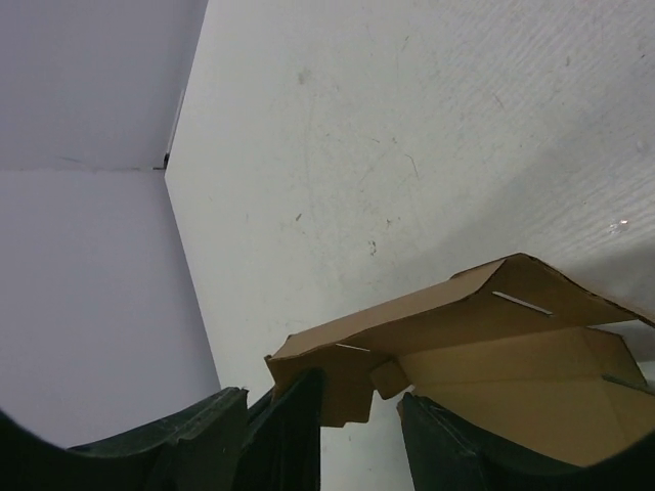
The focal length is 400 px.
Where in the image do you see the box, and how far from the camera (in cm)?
(462, 339), 22.3 cm

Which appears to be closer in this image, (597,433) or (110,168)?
(597,433)

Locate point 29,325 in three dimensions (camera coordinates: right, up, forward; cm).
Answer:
(-45.3, -12.5, 60.8)

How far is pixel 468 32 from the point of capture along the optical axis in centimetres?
21.0

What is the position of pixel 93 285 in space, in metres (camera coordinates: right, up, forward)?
(-0.384, -0.069, 0.663)

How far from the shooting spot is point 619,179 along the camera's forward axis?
0.535 ft

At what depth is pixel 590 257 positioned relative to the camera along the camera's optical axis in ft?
0.579

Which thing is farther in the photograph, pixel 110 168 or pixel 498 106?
pixel 110 168

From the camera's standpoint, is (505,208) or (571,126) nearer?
(571,126)

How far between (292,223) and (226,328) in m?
0.277

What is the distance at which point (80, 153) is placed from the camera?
65.3 cm

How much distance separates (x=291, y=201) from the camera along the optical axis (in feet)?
1.267

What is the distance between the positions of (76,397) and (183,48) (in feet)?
1.768

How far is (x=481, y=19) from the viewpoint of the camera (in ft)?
0.666

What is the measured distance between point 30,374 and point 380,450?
1.812 feet

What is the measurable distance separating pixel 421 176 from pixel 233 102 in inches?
11.70

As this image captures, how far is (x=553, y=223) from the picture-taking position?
18.8 cm

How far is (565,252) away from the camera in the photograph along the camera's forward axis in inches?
7.27
